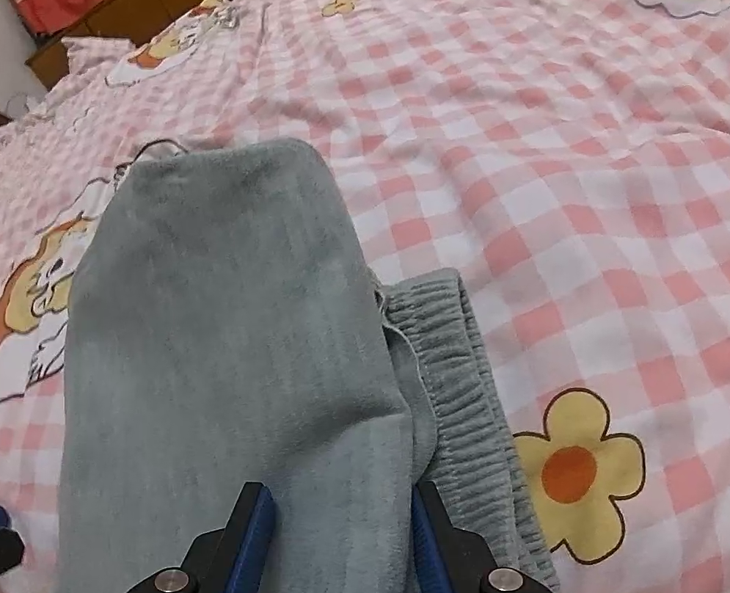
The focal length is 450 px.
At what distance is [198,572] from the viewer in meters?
0.071

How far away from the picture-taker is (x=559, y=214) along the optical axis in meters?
0.167

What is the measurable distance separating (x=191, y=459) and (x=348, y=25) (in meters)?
0.467

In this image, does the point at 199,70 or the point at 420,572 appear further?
the point at 199,70

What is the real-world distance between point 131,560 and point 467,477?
110mm

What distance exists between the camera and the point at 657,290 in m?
0.145

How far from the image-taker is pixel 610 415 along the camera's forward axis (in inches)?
4.70

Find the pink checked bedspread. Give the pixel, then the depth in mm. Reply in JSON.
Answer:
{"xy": [635, 179], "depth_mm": 176}

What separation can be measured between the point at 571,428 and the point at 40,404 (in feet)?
0.873

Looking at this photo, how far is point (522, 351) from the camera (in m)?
0.145

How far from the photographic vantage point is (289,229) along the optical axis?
138mm

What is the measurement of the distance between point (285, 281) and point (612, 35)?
340 millimetres

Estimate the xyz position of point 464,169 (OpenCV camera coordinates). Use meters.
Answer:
(0.047, -0.062, 0.208)

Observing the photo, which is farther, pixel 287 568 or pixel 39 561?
pixel 39 561

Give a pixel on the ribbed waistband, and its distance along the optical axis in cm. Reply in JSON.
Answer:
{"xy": [458, 386], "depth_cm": 12.5}

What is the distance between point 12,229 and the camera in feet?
1.485

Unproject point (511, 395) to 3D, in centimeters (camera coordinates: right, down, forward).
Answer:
(4.8, 3.0, 13.8)

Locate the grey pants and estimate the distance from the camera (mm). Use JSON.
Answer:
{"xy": [232, 364], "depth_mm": 132}

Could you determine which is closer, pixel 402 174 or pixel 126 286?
pixel 126 286

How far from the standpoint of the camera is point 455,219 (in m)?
0.199
